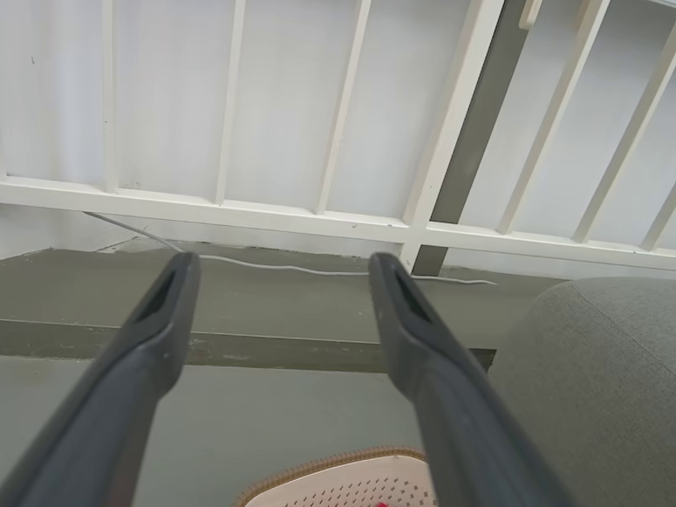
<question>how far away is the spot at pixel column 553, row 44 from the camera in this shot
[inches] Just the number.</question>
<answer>38.0</answer>
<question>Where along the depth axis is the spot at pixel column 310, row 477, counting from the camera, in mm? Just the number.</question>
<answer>470</answer>
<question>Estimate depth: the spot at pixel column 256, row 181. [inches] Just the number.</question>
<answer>39.4</answer>
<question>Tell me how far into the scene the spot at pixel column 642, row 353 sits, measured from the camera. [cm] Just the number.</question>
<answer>52.7</answer>
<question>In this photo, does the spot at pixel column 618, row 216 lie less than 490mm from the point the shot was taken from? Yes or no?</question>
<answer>No</answer>
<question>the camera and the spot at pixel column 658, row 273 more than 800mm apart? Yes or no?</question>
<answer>Yes</answer>
